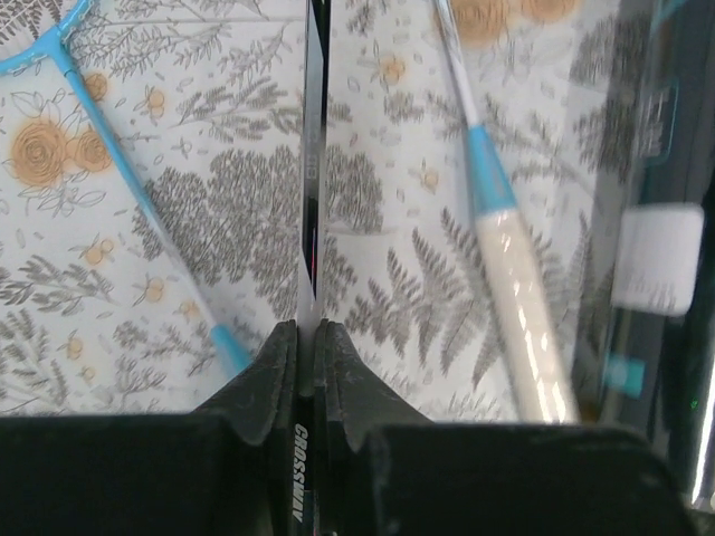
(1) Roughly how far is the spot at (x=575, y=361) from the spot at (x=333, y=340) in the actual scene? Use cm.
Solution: 19.3 cm
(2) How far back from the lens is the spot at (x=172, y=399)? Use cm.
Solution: 29.1 cm
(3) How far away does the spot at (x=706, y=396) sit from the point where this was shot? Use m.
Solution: 0.201 m
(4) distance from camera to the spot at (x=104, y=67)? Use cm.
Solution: 29.2 cm
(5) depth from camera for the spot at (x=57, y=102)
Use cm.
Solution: 29.5 cm
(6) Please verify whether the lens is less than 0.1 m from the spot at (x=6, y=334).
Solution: No
